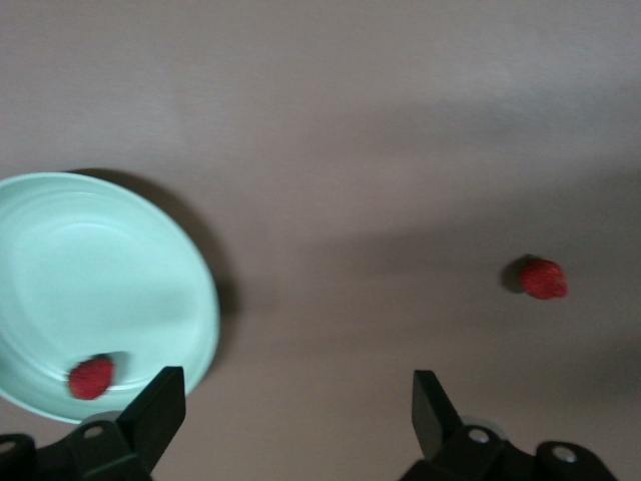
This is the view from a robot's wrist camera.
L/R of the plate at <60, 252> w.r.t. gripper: left
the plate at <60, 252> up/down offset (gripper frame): up by 46 millimeters
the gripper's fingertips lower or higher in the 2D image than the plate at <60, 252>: lower
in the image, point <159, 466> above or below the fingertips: below
